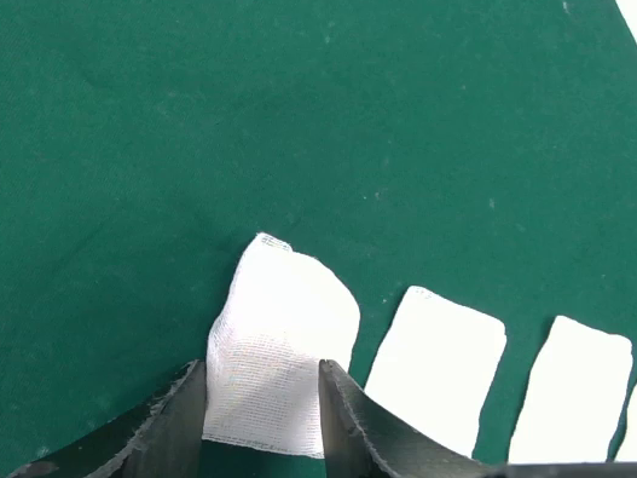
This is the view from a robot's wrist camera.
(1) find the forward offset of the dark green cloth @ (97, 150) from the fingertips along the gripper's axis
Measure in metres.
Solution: 0.043 metres
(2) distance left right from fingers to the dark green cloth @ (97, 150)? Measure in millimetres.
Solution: left by 49 millimetres
